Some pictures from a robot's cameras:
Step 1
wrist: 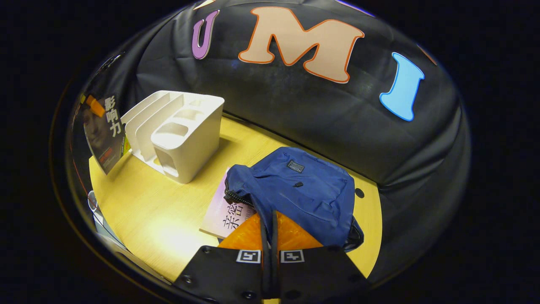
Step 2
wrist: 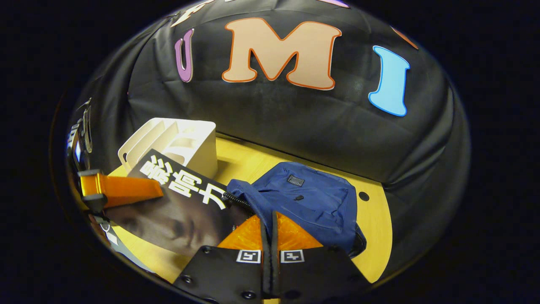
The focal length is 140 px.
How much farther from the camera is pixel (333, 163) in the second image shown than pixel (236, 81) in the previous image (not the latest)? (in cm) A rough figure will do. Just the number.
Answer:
8
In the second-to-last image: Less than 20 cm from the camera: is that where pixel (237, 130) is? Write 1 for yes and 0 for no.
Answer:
0
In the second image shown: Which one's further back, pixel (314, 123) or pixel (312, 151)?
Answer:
pixel (312, 151)
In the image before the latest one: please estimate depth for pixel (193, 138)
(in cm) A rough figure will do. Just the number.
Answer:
25
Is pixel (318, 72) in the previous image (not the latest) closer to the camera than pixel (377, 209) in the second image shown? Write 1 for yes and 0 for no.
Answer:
1
